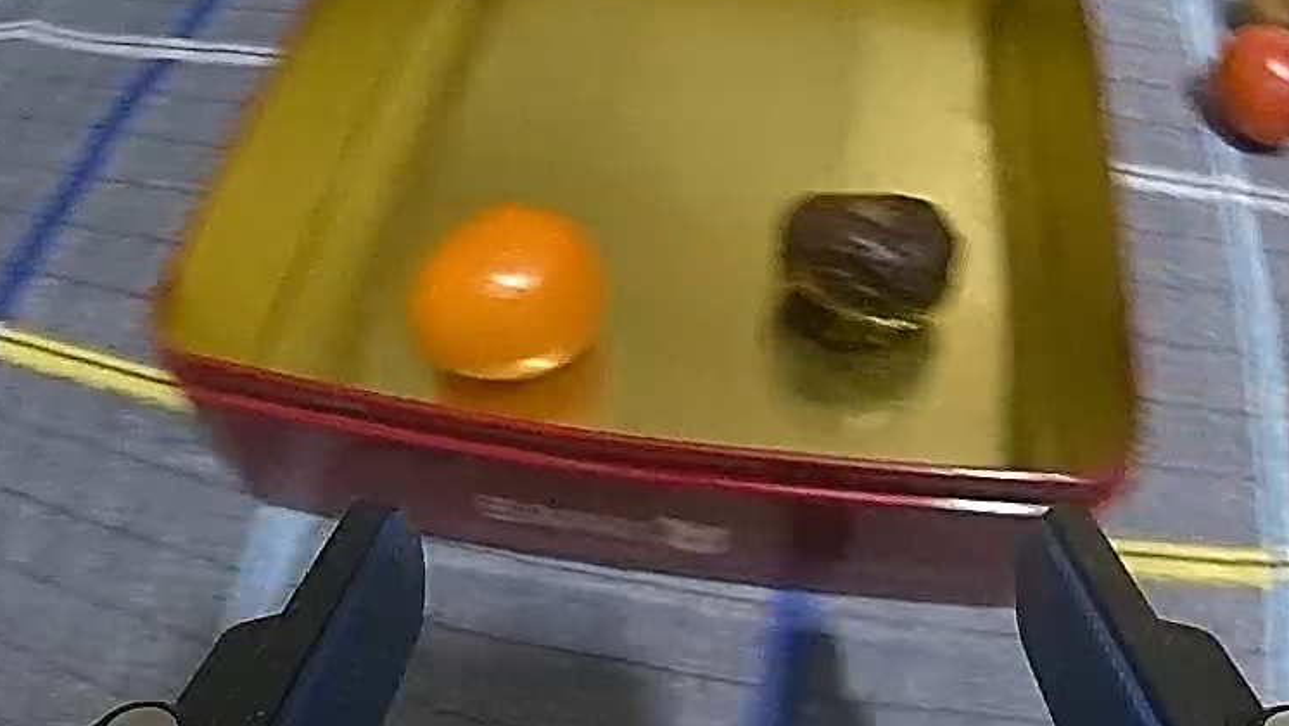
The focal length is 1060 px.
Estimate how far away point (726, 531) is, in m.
0.175
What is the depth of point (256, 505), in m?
0.202
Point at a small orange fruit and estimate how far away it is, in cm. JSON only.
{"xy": [514, 280], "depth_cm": 20.4}
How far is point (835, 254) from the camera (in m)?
0.211
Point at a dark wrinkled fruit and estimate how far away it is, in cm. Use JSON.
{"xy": [868, 258], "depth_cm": 21.0}
